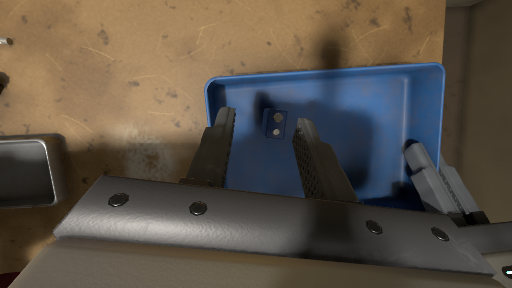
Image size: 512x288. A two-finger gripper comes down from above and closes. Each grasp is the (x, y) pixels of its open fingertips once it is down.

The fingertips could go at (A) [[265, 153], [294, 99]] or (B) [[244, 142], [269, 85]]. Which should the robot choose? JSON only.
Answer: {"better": "A", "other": "slips"}

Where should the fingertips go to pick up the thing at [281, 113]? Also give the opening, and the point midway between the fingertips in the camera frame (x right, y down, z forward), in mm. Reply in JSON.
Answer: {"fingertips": [[252, 122], [291, 124]], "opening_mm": 40, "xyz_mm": [16, -21, 218]}

